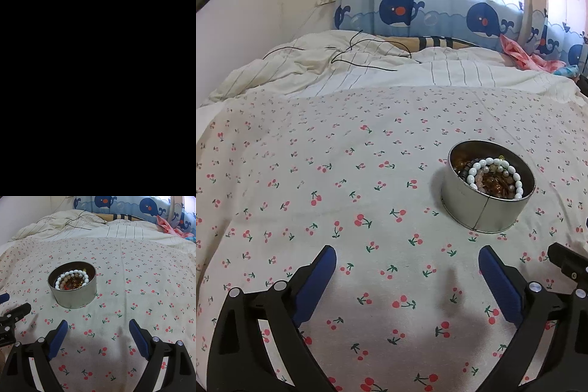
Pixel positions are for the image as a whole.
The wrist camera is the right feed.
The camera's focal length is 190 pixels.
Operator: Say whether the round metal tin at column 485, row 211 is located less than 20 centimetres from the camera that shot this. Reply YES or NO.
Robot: YES
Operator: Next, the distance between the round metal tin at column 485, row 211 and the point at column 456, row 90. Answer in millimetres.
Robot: Roughly 372 millimetres.
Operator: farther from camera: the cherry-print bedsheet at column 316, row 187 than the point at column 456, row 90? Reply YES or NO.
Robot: NO
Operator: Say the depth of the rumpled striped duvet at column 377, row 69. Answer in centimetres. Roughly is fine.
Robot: I'd say 54 centimetres.
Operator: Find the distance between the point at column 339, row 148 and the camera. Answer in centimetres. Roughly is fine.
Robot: Around 25 centimetres.
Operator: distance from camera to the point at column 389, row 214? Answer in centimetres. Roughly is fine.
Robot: 18 centimetres from the camera.
